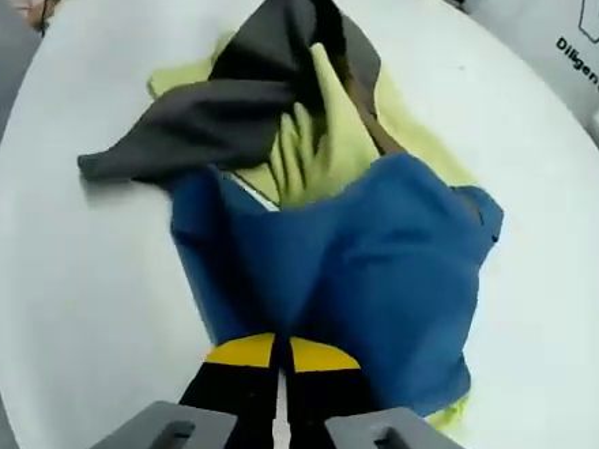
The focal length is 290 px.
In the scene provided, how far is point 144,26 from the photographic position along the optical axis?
0.820 feet

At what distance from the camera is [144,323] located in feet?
0.40

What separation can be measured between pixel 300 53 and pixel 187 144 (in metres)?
0.10

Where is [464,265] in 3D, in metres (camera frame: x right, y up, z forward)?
(0.082, -0.022, 0.125)

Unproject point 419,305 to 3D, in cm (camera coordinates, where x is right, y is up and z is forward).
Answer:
(4.9, -3.3, 10.7)

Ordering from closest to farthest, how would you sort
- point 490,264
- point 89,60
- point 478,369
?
1. point 478,369
2. point 490,264
3. point 89,60

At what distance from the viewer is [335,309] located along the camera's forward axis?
11.6 cm

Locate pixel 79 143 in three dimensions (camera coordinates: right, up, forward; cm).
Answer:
(-15.8, 5.6, 15.8)

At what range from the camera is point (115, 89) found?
189 millimetres

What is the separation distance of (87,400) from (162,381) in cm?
4.4

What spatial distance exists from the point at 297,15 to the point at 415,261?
0.19 meters

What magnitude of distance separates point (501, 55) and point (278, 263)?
82.9cm

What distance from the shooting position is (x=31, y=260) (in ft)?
0.37

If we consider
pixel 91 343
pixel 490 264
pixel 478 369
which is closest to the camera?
pixel 91 343

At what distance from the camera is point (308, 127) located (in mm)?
180

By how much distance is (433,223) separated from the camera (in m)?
0.13

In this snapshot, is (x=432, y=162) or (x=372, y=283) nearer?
(x=372, y=283)

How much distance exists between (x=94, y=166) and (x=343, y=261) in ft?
0.50

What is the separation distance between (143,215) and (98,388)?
9.9cm

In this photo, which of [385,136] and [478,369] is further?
[385,136]

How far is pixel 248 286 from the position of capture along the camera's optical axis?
126 millimetres

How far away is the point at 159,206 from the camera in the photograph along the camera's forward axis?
0.496 ft
